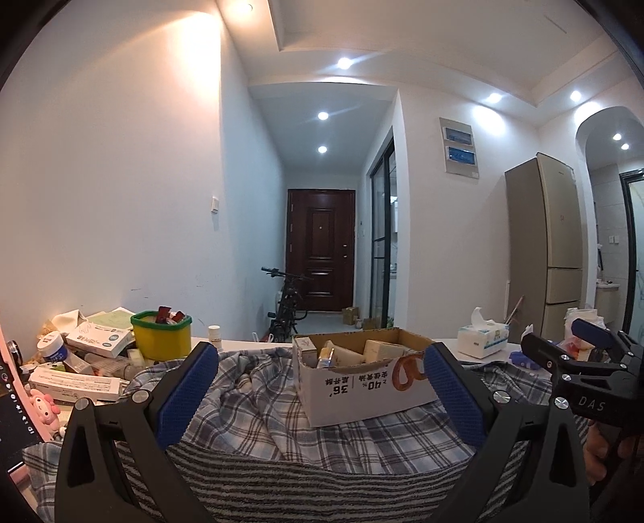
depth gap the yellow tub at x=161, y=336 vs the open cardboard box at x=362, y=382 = 12.4 cm
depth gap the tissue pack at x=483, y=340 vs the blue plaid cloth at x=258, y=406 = 17.9 cm
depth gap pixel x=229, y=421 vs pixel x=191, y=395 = 19.9 cm
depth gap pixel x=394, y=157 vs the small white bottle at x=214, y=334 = 184.7 cm
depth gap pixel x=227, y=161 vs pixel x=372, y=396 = 118.4 cm
